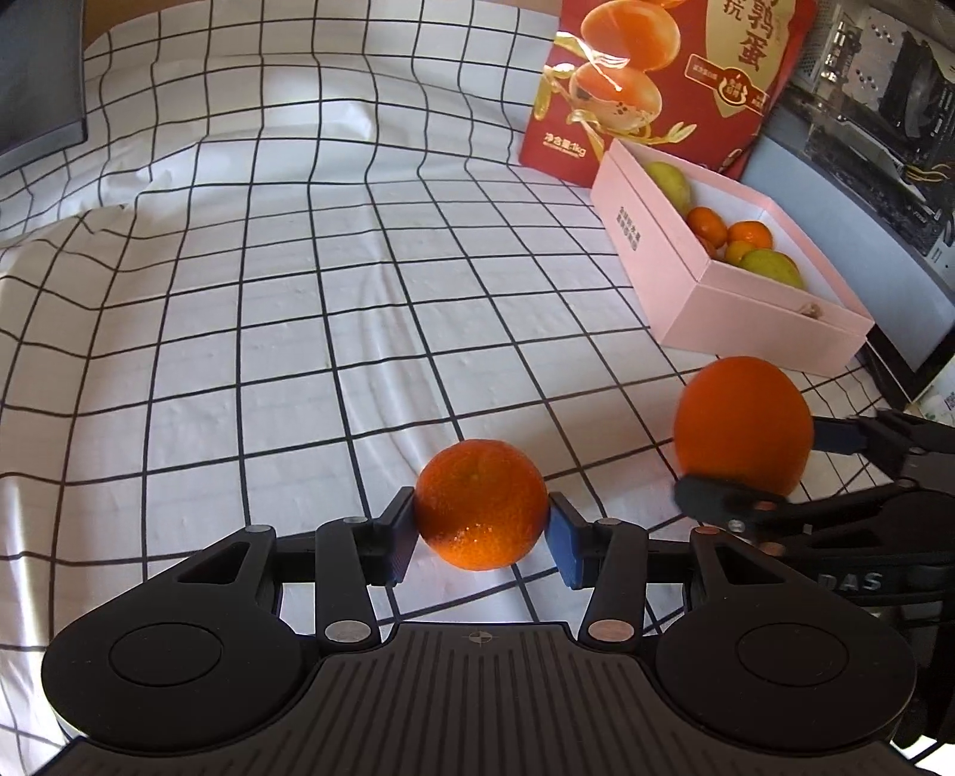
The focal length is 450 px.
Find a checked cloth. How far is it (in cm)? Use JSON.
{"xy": [269, 311], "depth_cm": 22.2}
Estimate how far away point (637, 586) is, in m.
0.072
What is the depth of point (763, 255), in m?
0.284
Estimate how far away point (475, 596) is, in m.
0.153
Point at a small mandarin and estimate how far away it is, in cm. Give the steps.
Location: (481, 505)
Edges: (414, 505), (548, 505)
Size in pixels = 548 - 414 = 134 px
Real size: about 4.1 cm
Distance from the camera = focal length * real size / size in pixels = 450 * 4.1 / 134 = 13.8 cm
